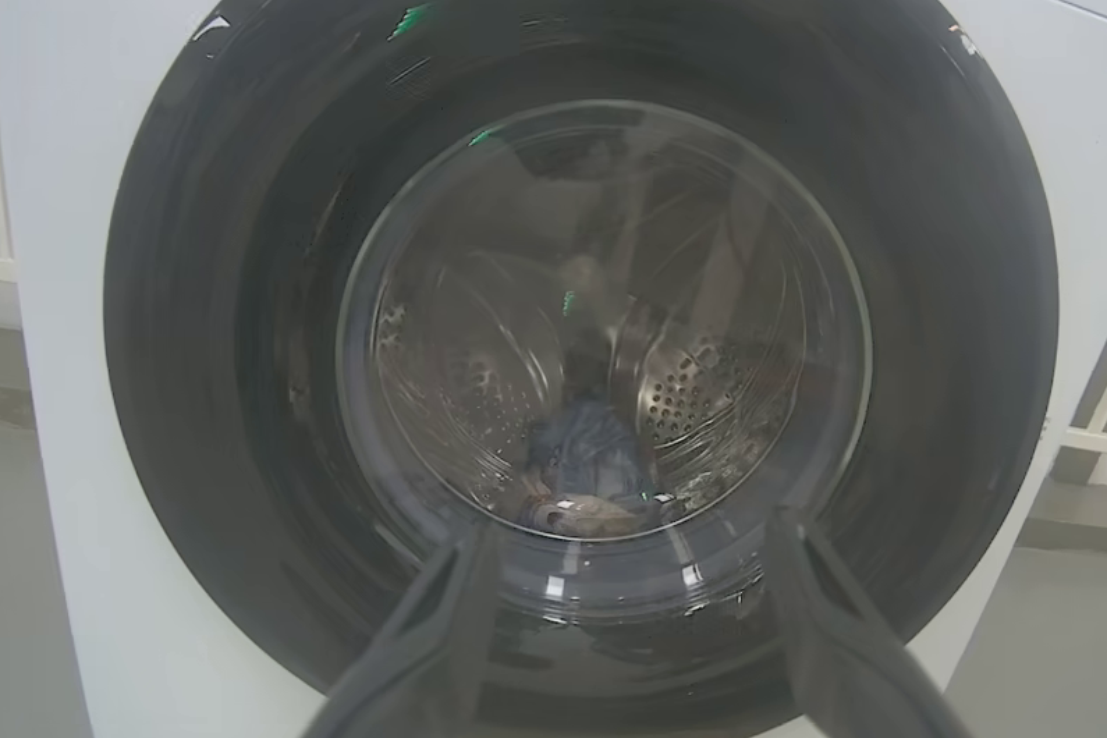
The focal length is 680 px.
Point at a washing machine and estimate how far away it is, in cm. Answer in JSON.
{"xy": [581, 233], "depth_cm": 36.0}
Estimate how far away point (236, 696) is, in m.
0.423
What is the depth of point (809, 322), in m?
0.389
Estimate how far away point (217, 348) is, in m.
0.314
